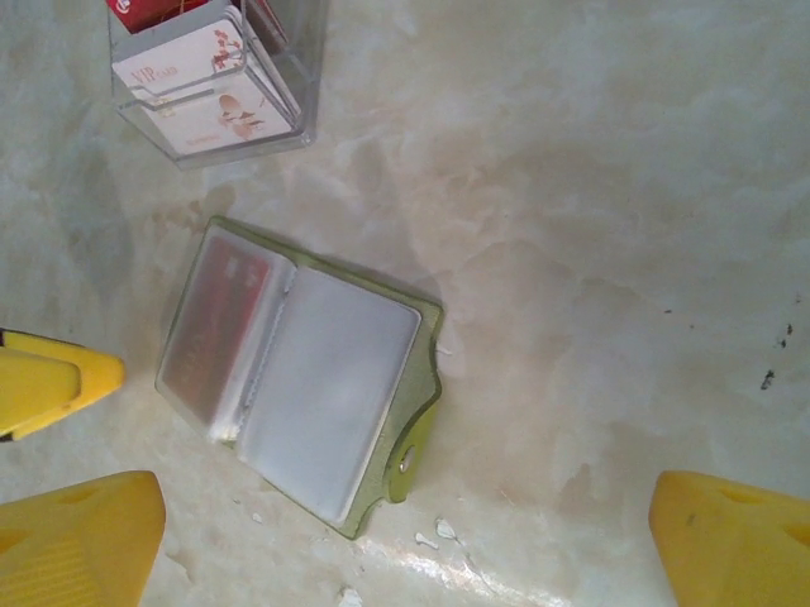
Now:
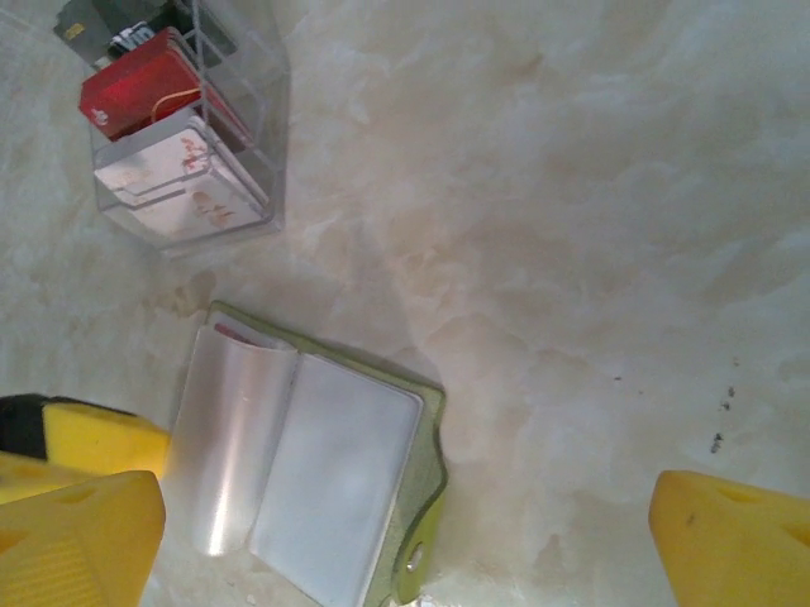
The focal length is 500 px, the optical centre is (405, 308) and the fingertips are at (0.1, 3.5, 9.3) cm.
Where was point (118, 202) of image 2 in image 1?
[136, 101]
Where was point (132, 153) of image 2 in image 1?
[156, 46]
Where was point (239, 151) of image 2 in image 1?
[275, 53]
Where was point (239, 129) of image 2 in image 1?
[276, 29]
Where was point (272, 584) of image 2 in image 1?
[280, 504]
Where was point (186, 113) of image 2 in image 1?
[222, 2]
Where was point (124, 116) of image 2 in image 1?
[149, 4]
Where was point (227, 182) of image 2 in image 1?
[260, 84]
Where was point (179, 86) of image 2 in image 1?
out of view
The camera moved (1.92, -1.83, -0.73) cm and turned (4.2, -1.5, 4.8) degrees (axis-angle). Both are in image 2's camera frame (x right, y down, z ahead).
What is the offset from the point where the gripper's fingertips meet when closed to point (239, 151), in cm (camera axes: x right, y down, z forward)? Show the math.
In image 1: (275, 53)
Lens distortion: small
Corrected for the turn = (275, 53) rotated by (-4.2, 1.5, -4.8) degrees = (274, 110)
Parallax in y = 110 - 151 = -41 px
Pixels from centre = 110 - 308 = -198 px
Depth = (focal length × move down - pixels from centre × move ahead) / parallax = (500 × (-1.83) - (-198) × (-0.73)) / (-41) = (-915 - 144.54) / (-41) = -1059.54 / (-41) = 25.8 cm
Right of the camera = (x - centre x) × depth / focal length = (239 - 405) × 25.8 / 500 = -8.6 cm
Down from the camera = (y - centre y) × depth / focal length = (151 - 308) × 25.8 / 500 = -8.1 cm
Offset = (right, down, depth) - fingertips = (-8.6, -8.1, 25.8) - (0.1, 3.5, 9.3) = (-8.7, -11.6, 16.5) cm
Between the fingers? no
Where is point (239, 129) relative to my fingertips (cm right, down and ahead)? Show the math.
In image 1: (276, 29)
Lens distortion: small
Corrected for the turn = (276, 29) rotated by (-4.2, 1.5, -4.8) degrees = (274, 87)
Parallax in y = 87 - 129 = -42 px
Pixels from centre = 87 - 308 = -221 px
Depth = (focal length × move down - pixels from centre × move ahead) / parallax = (500 × (-1.83) - (-221) × (-0.73)) / (-42) = (-915 - 161.33) / (-42) = -1076.33 / (-42) = 25.6 cm
Right of the camera = (x - centre x) × depth / focal length = (239 - 405) × 25.6 / 500 = -8.5 cm
Down from the camera = (y - centre y) × depth / focal length = (129 - 308) × 25.6 / 500 = -9.2 cm
Offset = (right, down, depth) - fingertips = (-8.5, -9.2, 25.6) - (0.1, 3.5, 9.3) = (-8.6, -12.7, 16.3) cm
Between the fingers? no
